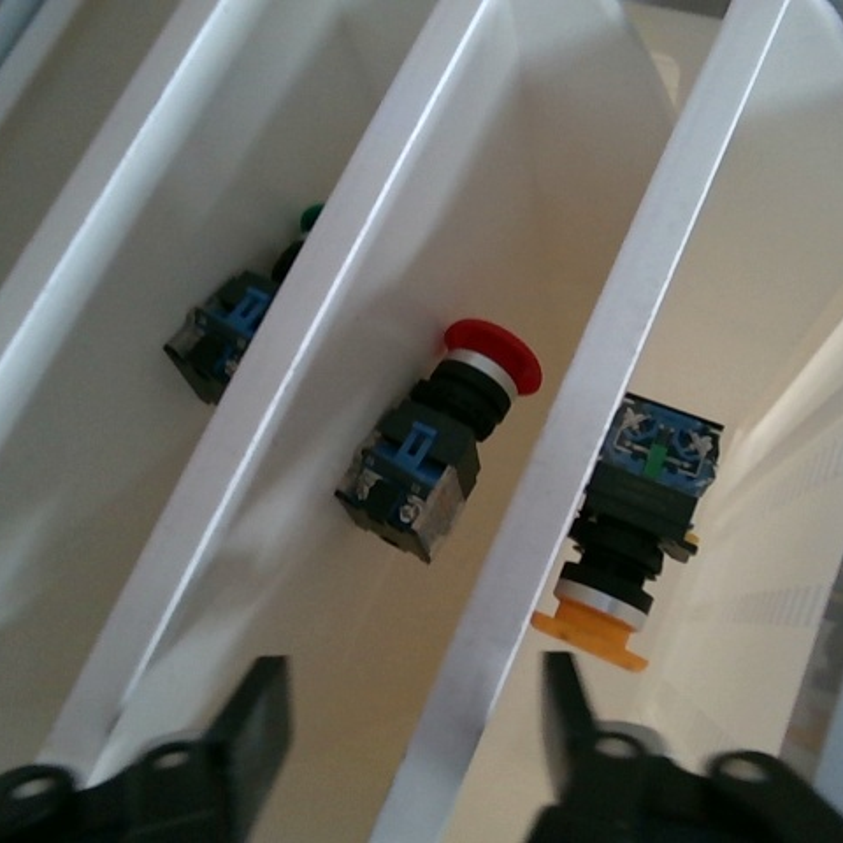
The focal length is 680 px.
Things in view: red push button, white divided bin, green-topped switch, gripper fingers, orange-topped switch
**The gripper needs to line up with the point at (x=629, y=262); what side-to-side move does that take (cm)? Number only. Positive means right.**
4.6

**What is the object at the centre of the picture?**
A red mushroom-head push button

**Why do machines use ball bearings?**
Ball bearings reduce friction between moving parts so they turn smoothly.

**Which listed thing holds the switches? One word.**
Bin

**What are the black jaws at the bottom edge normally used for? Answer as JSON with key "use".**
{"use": "gripping and picking up objects"}

